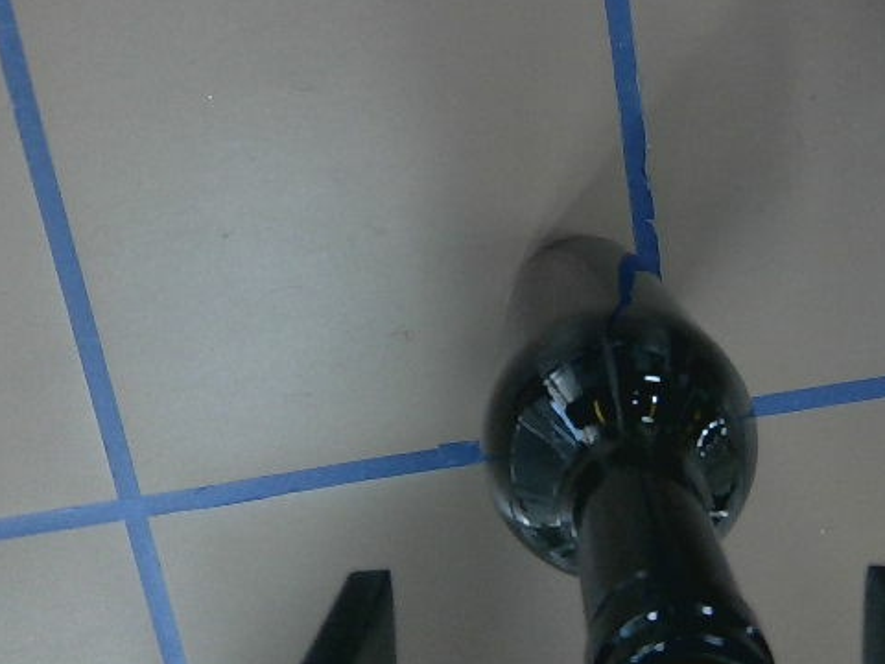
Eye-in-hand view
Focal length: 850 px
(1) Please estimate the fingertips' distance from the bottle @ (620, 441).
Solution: 0.042 meters in a straight line.
